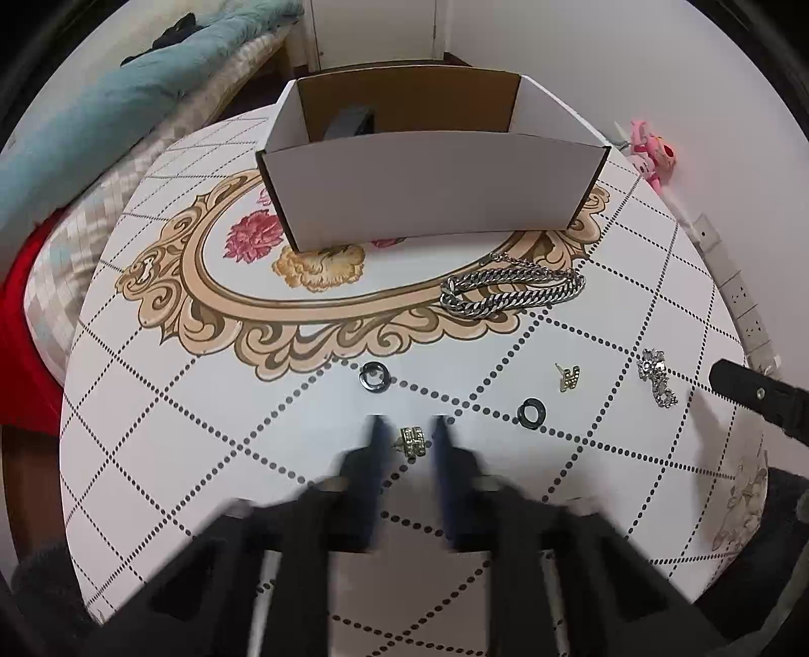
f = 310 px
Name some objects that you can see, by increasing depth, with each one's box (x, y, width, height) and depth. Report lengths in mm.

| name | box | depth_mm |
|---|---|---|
| white cardboard box | [256, 65, 353, 186] | 119 |
| gold earring | [393, 427, 33, 31] | 127 |
| gold earring | [555, 363, 25, 29] | 138 |
| black ring | [359, 361, 32, 32] | 138 |
| silver rhinestone earring | [638, 349, 40, 59] | 141 |
| black object | [323, 106, 52, 34] | 142 |
| silver chain bracelet | [439, 253, 147, 66] | 159 |

